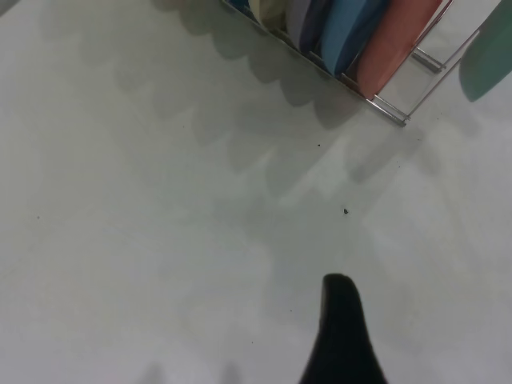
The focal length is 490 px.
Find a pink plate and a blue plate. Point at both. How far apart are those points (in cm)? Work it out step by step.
Pink plate: pixel (396, 44), depth ≈ 34.7 cm
Blue plate: pixel (348, 32), depth ≈ 33.1 cm
Offset in the image plane ≈ 3.7 cm
Depth offset = 34.7 - 33.1 = 1.6 cm
Straight-line distance = √(offset in the image plane² + depth offset²) = √(3.7² + 1.6²) = 4.0 cm
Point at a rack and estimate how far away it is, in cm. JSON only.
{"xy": [391, 113], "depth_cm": 48.6}
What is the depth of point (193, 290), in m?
0.372
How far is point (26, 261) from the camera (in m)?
0.350
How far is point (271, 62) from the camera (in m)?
0.473
